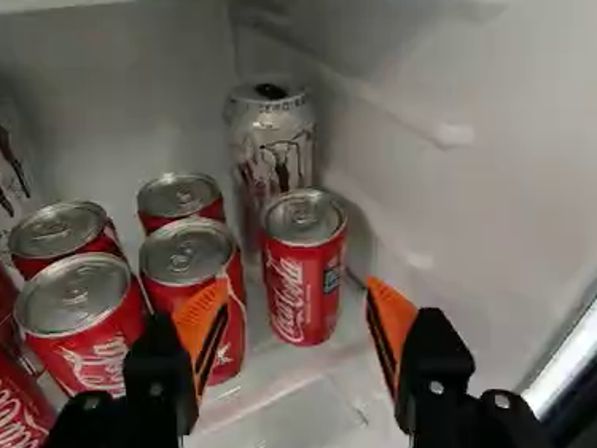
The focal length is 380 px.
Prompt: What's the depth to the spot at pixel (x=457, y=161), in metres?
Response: Depth: 0.19m.

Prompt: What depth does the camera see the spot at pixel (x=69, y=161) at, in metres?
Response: It's 0.36m away.

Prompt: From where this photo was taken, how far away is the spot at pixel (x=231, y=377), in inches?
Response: 10in, roughly.

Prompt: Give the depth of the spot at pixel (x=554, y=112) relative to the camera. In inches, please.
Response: That's 6in.

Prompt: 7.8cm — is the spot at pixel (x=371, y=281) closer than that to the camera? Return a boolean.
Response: false

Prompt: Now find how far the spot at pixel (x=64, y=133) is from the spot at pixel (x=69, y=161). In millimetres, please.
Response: Best guess: 28mm.

